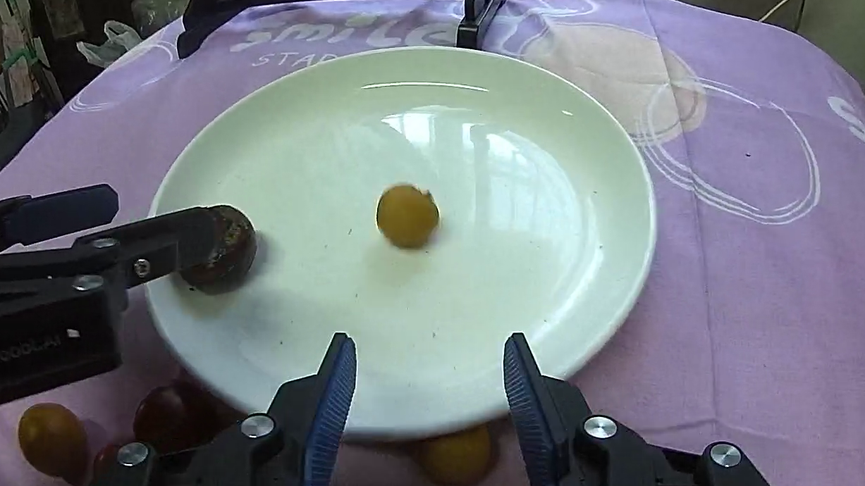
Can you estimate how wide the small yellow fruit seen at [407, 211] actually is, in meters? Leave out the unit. 0.028
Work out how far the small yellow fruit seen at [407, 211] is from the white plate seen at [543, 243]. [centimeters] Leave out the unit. 6.6
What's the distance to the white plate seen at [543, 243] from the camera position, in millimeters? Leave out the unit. 201
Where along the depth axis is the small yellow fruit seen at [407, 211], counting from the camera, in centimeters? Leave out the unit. 19.3
